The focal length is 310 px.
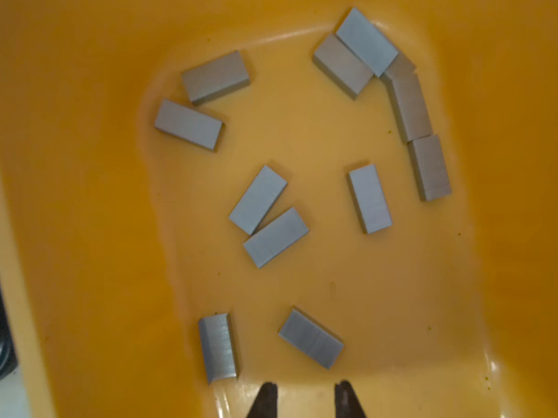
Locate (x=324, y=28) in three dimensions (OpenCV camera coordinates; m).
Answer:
(0.021, -0.076, 0.142)

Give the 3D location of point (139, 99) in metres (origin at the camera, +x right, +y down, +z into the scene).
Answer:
(-0.058, -0.042, 0.136)

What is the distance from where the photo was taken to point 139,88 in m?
0.134

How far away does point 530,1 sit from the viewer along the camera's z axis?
9.2 cm

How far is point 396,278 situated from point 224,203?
85 mm

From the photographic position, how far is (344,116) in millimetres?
141

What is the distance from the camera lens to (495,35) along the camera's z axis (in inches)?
4.20

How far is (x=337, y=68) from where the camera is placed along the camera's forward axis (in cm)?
13.7

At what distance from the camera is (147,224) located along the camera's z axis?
13.2 cm

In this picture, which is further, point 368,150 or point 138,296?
point 368,150

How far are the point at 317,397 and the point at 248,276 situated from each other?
60mm

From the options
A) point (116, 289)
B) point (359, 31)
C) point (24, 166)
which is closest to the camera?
point (24, 166)

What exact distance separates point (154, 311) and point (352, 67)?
126 millimetres

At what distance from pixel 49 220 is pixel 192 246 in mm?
56

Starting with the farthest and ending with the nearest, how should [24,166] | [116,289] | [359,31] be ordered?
[359,31], [116,289], [24,166]

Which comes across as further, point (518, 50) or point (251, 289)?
point (251, 289)

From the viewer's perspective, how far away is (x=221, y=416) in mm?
134

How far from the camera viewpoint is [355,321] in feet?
0.444

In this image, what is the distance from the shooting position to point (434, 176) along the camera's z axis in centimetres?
13.5

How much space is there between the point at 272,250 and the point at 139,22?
93mm

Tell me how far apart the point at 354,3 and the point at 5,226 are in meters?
0.143

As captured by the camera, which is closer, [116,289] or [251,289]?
[116,289]

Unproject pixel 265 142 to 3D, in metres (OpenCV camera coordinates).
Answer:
(-0.005, -0.027, 0.141)
